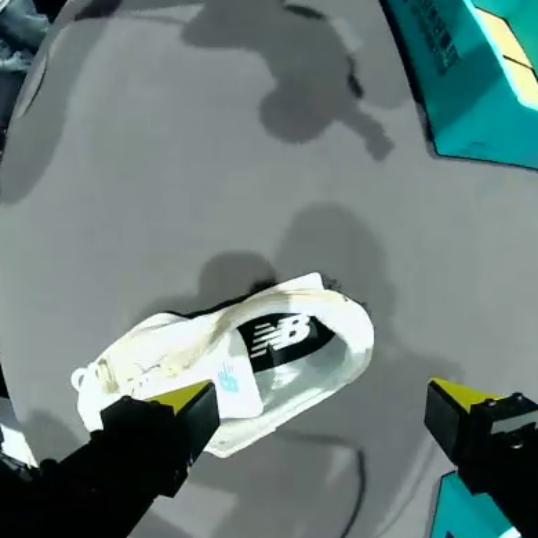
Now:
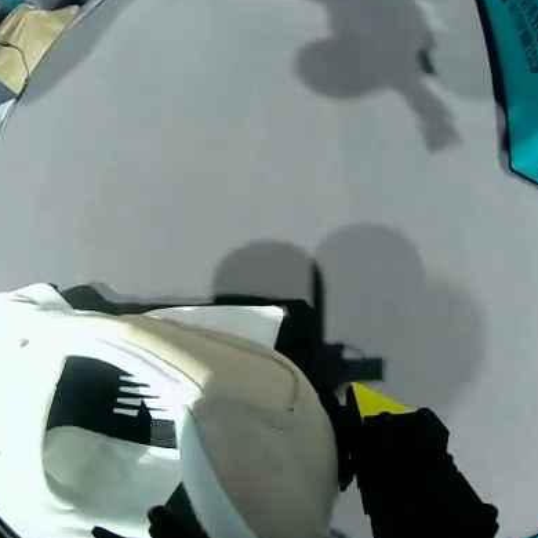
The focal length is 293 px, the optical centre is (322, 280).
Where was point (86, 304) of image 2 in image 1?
hidden
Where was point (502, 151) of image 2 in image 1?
[428, 141]
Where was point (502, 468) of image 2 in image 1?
[494, 366]
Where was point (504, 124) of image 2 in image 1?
[424, 117]
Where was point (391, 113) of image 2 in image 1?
[339, 141]
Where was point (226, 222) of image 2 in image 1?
[253, 257]
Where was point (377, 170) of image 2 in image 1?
[342, 189]
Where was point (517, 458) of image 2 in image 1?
[503, 357]
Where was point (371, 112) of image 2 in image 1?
[325, 144]
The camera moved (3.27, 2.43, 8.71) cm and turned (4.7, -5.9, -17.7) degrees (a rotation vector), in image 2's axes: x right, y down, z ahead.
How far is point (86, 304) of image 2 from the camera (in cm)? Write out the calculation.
Same point in image 1: hidden, so can't triangulate
Depth by eye ≈ 17.3 cm
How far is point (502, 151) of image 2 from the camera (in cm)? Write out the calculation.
Same point in image 1: (428, 141)
Lens distortion: too large to triangulate
Depth by eye ≈ 20.0 cm
